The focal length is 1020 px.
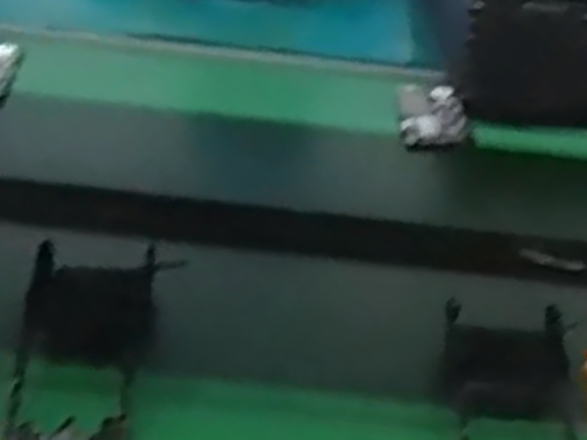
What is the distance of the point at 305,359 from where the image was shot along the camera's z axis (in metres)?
0.706

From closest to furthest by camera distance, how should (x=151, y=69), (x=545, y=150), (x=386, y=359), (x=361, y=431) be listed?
(x=361, y=431)
(x=386, y=359)
(x=545, y=150)
(x=151, y=69)

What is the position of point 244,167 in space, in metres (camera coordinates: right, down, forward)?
(-0.045, -0.049, 0.984)

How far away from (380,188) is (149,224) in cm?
24.5

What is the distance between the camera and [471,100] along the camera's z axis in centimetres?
101.8

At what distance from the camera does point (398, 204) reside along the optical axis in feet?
3.182

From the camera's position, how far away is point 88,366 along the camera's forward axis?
26.70 inches

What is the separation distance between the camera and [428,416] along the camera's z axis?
2.126ft

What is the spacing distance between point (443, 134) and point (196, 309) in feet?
1.184

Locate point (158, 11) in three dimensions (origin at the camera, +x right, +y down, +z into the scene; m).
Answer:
(-0.163, -0.255, 1.283)

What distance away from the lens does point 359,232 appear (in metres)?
0.808

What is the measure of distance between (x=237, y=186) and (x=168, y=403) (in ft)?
1.276

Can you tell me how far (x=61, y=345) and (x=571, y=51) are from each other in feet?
1.906

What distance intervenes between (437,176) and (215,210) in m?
0.246

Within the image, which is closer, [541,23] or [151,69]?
[541,23]

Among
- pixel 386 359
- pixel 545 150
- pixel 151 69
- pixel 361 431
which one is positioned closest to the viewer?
pixel 361 431

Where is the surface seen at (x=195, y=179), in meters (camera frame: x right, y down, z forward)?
(-0.092, -0.038, 0.987)

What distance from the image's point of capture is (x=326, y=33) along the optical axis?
1247 millimetres

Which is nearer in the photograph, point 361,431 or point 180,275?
point 361,431

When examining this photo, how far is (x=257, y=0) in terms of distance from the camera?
4.225ft

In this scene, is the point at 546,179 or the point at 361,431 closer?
the point at 361,431

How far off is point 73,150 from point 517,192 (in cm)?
42.2

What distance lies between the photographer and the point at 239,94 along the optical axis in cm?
115.8
